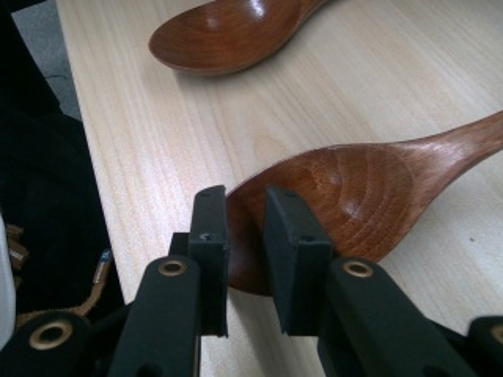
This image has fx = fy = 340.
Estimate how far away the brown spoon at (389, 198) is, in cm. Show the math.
Physical span ≈ 2.6 cm
Endpoints: (372, 143), (401, 237)
Span in the image = sqrt((401 - 372)^2 + (237 - 143)^2) = 98 px
Depth = focal length * physical span / span in the image = 340 * 2.6 / 98 = 9.0 cm
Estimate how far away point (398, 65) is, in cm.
13.1
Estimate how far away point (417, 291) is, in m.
0.10
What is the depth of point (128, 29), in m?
0.18
